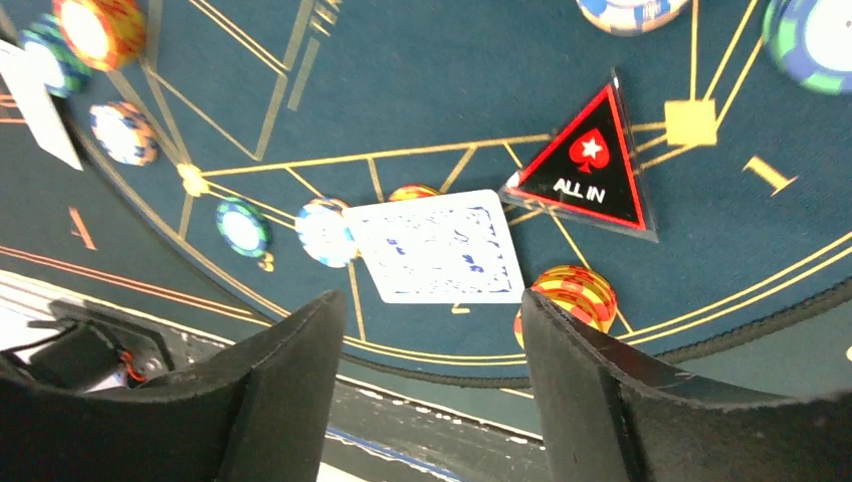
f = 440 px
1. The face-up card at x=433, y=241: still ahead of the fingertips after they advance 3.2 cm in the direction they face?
yes
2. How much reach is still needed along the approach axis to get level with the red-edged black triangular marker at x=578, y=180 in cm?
5.8 cm
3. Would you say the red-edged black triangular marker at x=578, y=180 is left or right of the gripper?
right
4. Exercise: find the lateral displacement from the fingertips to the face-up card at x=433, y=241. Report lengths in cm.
0.2 cm to the right
